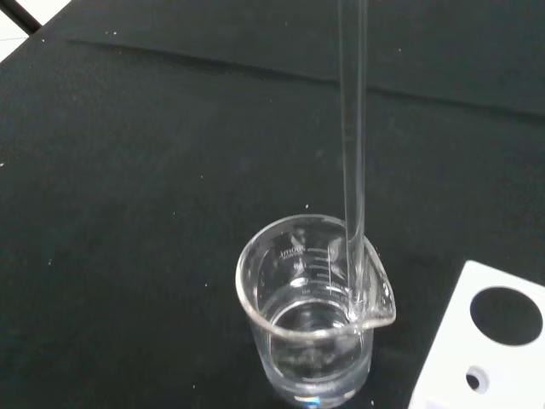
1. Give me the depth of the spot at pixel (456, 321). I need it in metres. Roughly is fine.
0.23m.
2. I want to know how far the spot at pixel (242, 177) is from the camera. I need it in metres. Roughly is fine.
0.41m.
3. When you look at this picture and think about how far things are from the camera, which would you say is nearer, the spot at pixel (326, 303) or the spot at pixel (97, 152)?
The spot at pixel (326, 303).
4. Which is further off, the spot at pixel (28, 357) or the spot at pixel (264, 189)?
The spot at pixel (264, 189).
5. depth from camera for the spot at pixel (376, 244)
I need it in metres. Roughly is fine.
0.36m.
